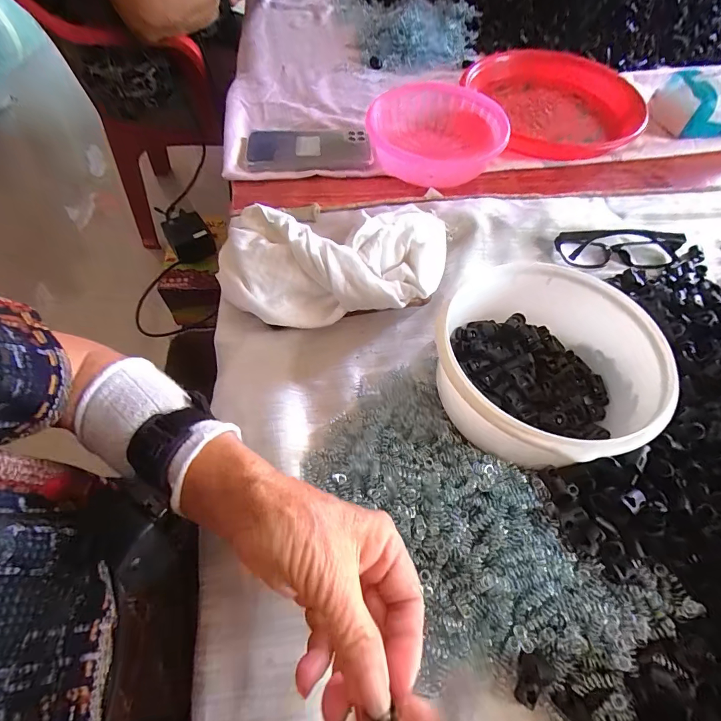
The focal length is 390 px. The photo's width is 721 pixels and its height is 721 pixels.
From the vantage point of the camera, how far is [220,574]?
0.900 feet

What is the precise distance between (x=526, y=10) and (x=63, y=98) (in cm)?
83.3

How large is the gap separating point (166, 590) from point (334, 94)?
85.1cm

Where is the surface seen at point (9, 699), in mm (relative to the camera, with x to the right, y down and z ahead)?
(-182, 176, 204)

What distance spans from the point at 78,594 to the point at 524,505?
0.292 meters

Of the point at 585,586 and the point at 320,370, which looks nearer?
the point at 585,586

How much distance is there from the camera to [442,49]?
0.774 meters

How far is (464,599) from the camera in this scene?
256 millimetres

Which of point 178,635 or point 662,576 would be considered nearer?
point 662,576

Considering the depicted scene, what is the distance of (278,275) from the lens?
14.26 inches

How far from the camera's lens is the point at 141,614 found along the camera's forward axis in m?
0.291

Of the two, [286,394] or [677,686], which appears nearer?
[677,686]

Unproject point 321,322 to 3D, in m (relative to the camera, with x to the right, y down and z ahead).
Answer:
(-0.036, -0.036, 0.367)

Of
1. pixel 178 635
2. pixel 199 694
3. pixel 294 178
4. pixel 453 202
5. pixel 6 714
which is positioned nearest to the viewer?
pixel 6 714

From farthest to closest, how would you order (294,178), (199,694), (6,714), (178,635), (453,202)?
(294,178) → (453,202) → (178,635) → (199,694) → (6,714)

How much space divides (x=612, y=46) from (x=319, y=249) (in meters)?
0.726

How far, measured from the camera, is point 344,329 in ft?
1.277

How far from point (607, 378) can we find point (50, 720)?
1.449 feet

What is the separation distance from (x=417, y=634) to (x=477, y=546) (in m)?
0.079

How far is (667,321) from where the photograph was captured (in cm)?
34.4

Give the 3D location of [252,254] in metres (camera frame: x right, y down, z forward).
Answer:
(-0.100, -0.098, 0.367)

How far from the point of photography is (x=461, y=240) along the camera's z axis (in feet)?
1.448

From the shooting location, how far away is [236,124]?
57.1 cm
